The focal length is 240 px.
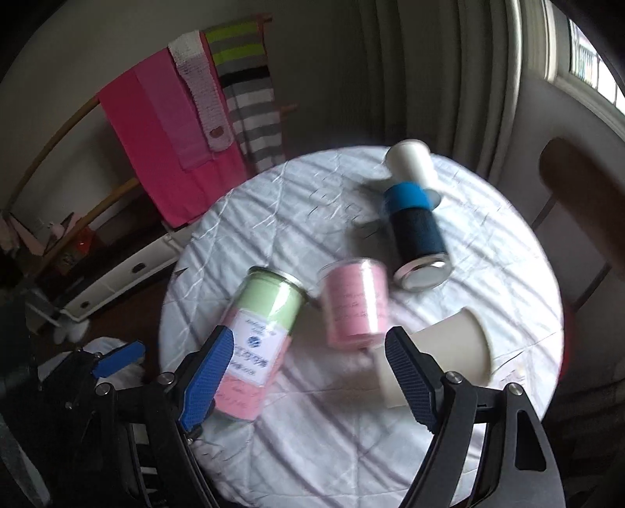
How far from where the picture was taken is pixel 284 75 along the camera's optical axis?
0.93 metres

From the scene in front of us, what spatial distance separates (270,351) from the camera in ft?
0.61

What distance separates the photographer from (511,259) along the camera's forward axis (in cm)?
22.7

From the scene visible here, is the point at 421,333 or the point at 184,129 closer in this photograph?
the point at 421,333

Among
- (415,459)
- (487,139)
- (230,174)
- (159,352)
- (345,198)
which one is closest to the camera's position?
(415,459)

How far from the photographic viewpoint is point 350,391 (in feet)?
0.64

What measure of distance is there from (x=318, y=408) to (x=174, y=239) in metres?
1.19

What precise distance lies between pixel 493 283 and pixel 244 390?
10.99 inches

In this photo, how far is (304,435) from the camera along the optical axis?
0.580 feet

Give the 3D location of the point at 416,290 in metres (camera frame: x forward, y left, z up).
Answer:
(0.231, -0.112, -0.024)

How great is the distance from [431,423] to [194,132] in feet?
3.48

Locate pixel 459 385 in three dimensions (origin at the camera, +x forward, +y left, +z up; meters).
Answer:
(0.064, -0.053, -0.041)

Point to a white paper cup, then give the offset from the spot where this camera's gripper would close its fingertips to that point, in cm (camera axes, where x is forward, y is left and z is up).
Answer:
(459, 345), offset (0.9, -10.6, -1.8)

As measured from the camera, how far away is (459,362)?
0.13 m

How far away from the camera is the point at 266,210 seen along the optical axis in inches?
13.94

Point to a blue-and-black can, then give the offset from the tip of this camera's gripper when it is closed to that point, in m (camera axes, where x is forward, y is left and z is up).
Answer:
(417, 238), offset (0.079, -0.102, 0.064)

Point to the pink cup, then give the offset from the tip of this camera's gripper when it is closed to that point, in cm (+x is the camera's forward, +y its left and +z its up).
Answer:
[356,301], offset (6.2, -3.8, 0.9)

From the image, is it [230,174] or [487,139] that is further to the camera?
[230,174]

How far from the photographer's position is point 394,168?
0.975 feet

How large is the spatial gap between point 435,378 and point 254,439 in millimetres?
187
